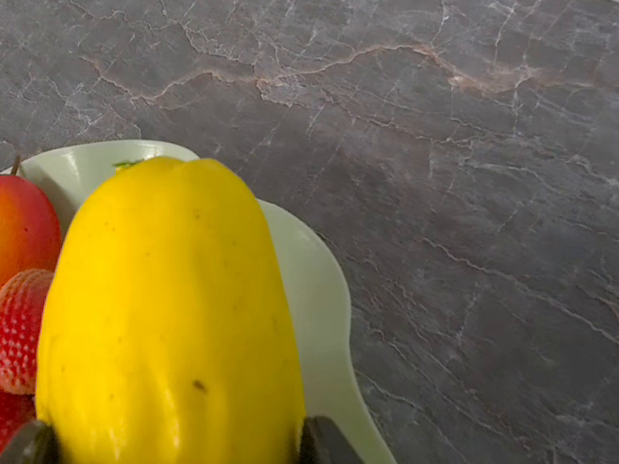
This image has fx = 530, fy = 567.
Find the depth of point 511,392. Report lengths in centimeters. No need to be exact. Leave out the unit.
21

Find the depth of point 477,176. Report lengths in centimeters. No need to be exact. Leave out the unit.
25

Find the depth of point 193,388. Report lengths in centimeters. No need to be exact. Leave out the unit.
8

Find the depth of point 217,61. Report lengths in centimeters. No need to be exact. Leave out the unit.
30

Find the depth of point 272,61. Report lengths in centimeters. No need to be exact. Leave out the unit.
29

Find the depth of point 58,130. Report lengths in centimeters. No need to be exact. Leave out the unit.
30

